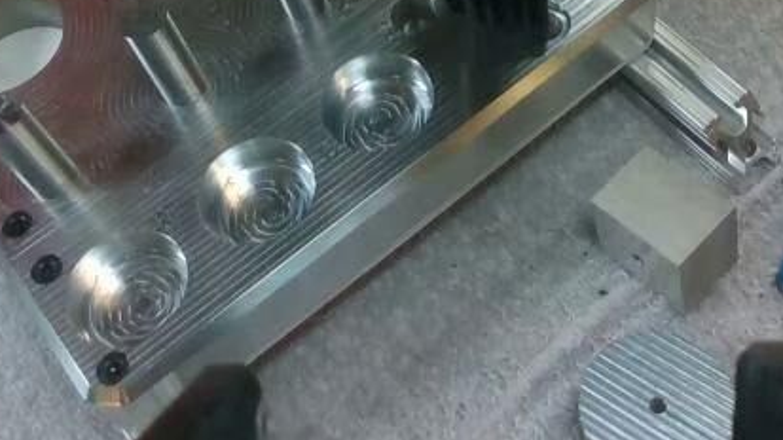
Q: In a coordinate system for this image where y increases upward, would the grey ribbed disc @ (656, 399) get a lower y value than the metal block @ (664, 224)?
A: Yes
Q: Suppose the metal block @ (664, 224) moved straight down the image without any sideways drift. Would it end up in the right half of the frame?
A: Yes
